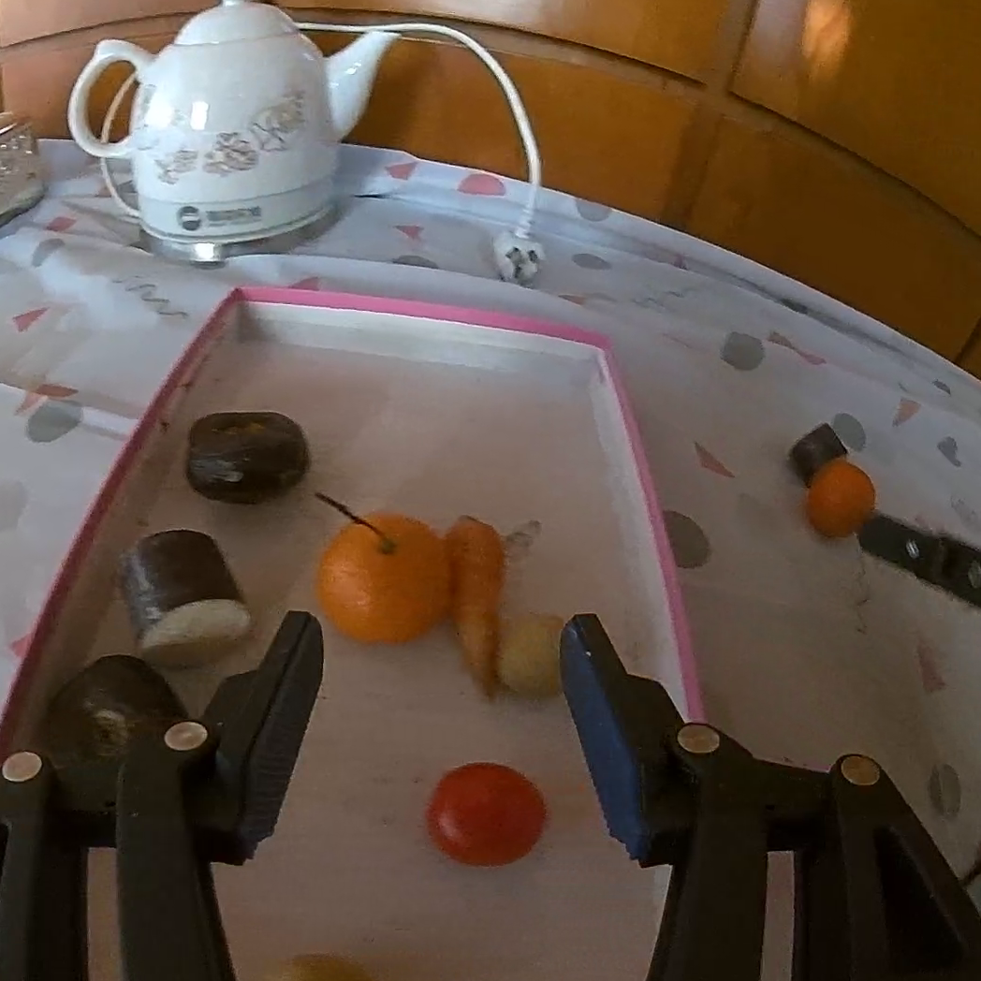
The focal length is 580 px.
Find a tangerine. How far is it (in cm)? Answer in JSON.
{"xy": [384, 574], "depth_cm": 15.8}
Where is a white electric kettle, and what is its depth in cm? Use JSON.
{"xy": [243, 118], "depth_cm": 28.2}
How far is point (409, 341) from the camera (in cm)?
27.6
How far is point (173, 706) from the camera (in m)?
0.133
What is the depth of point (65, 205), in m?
0.392
